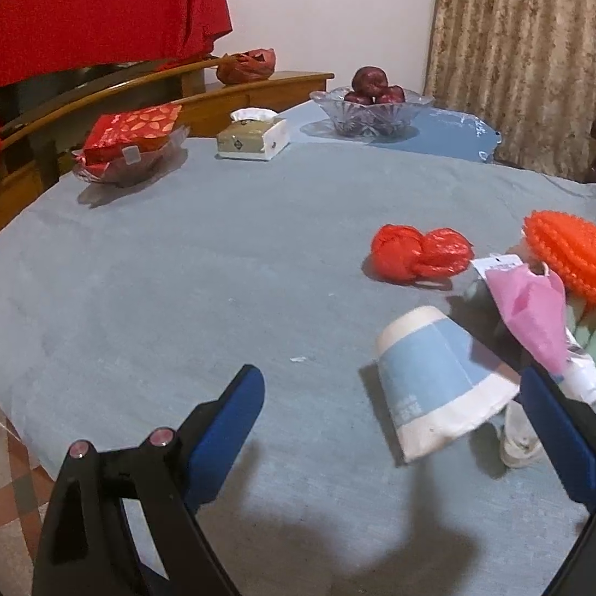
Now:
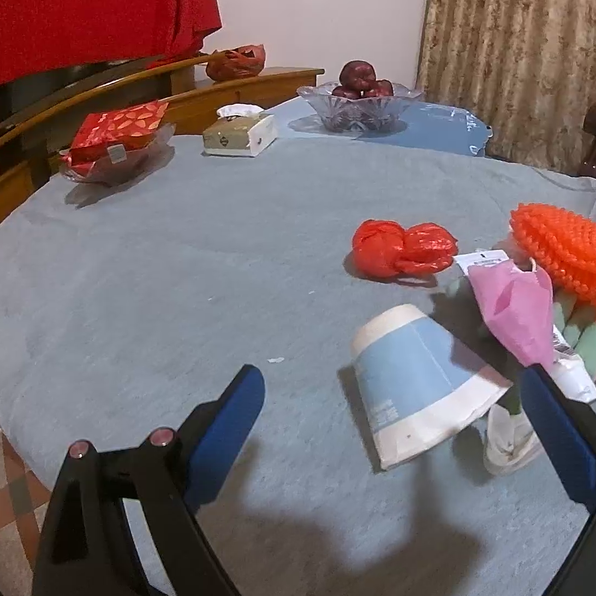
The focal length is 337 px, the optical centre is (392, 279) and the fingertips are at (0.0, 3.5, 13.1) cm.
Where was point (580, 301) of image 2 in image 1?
[591, 304]
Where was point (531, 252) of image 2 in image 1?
[543, 257]
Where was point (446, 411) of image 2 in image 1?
[466, 407]
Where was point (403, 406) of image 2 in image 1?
[426, 402]
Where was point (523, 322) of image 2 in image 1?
[539, 322]
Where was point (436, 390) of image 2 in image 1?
[457, 387]
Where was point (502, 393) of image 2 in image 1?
[518, 390]
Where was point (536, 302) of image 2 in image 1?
[551, 304]
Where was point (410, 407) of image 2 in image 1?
[432, 403]
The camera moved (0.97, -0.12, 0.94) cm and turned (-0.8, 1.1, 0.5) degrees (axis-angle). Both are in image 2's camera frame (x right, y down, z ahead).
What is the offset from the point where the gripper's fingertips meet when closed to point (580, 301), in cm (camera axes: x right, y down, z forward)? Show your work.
Same point in image 1: (591, 304)
Lens distortion: too large to triangulate
Depth ≈ 22.9 cm
Right of the camera ≈ 14.4 cm
Down from the camera ≈ 1.7 cm
Offset = (right, down, depth) - fingertips = (14.4, 1.7, 22.9) - (0.0, 3.5, 13.1) = (14.4, -1.8, 9.8) cm
If I closed now, would that point be between the fingertips? no
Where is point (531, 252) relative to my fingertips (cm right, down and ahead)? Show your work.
Same point in image 1: (543, 257)
Lens distortion: small
Corrected for the turn = (543, 257) rotated by (0.8, -1.1, -0.5) degrees = (535, 251)
Shift in x = 535 - 531 = 4 px, too small to triangulate
Depth ≈ 23.7 cm
Right of the camera ≈ 10.4 cm
Down from the camera ≈ -2.0 cm
Offset = (right, down, depth) - fingertips = (10.4, -2.0, 23.7) - (0.0, 3.5, 13.1) = (10.4, -5.5, 10.6) cm
If I closed now, would that point be between the fingertips? no
